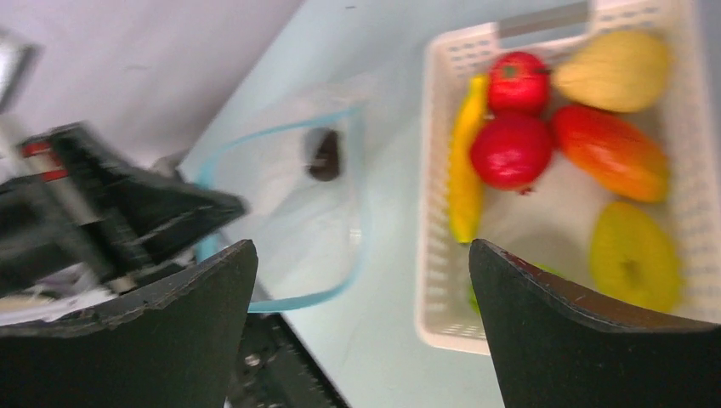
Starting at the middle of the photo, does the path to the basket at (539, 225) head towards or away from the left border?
Away from.

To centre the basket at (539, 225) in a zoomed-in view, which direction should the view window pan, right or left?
Right.

